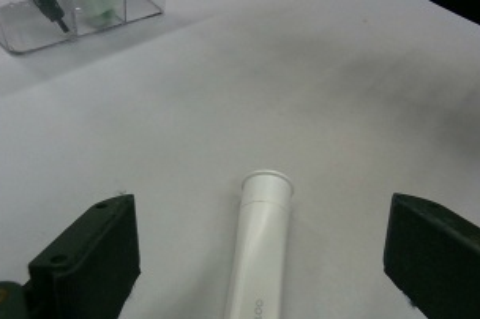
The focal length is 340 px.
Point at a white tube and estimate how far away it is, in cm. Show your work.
Position in the image: (258, 280)
Edges: (232, 273), (281, 277)
Span in the image = √((281 - 232)² + (277 - 273)²) = 49 px
Real span ≈ 2.0 cm
Distance = focal length · real span / span in the image = 340 · 2.0 / 49 = 13.9 cm
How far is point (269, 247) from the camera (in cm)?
14.3
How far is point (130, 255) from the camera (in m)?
0.091
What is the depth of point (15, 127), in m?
0.179
